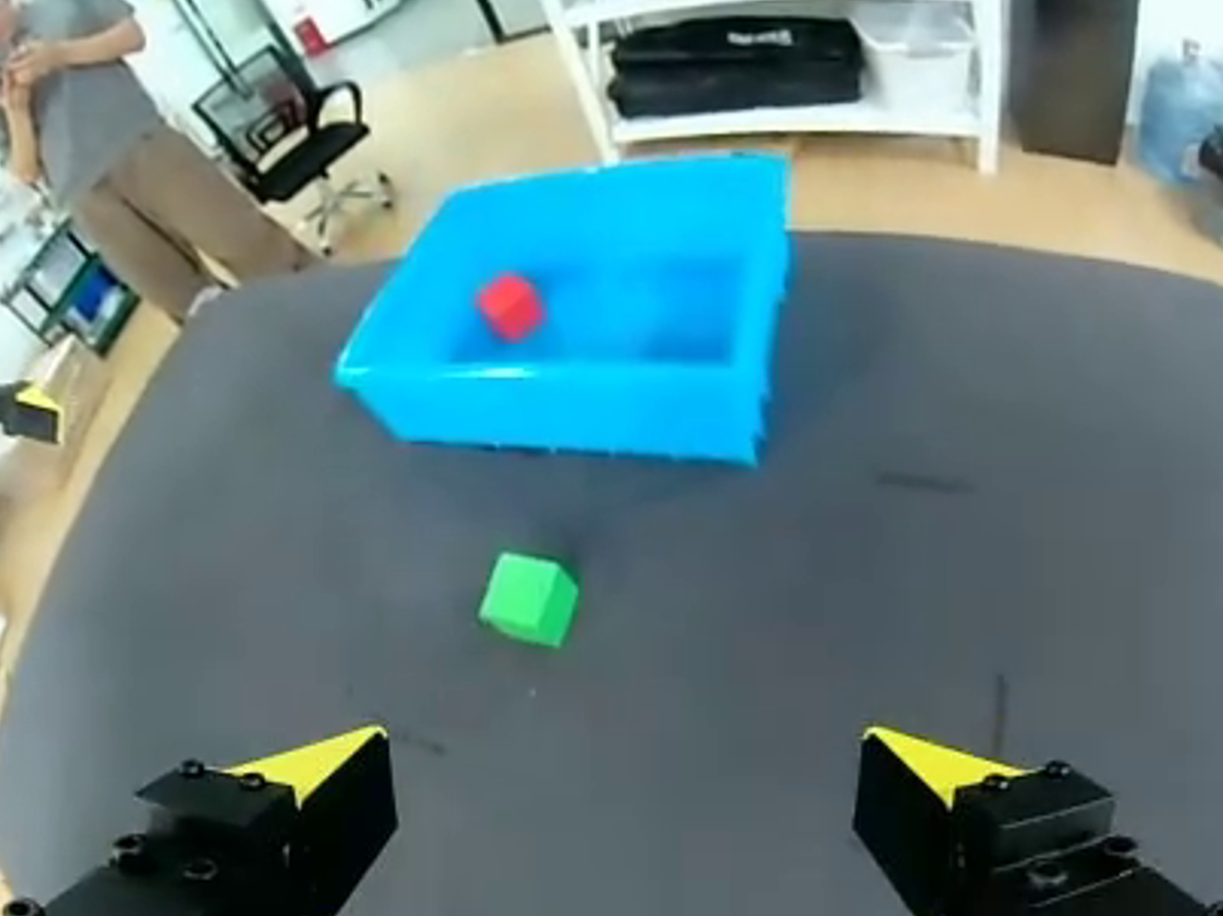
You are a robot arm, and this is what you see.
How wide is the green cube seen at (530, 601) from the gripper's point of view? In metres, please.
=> 0.039 metres
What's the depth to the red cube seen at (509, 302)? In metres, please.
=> 0.367 metres
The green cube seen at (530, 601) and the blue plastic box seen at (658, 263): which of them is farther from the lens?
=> The blue plastic box
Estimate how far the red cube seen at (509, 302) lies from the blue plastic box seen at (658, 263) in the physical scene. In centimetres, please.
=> 9.9 centimetres
